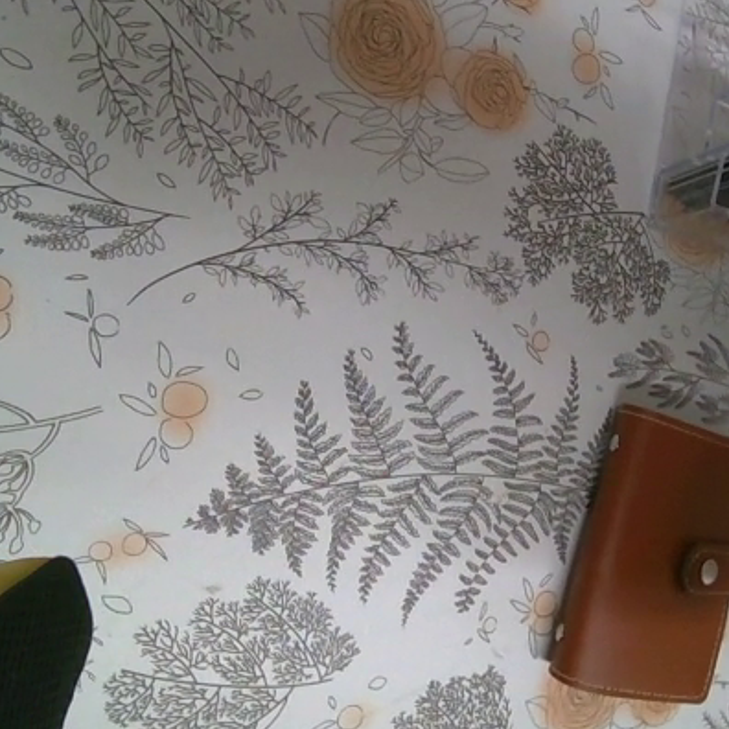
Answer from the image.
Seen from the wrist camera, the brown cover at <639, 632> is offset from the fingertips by 3 inches to the right.
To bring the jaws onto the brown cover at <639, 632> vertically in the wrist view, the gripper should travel 6 inches down.
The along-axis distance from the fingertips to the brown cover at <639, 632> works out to 5 inches.
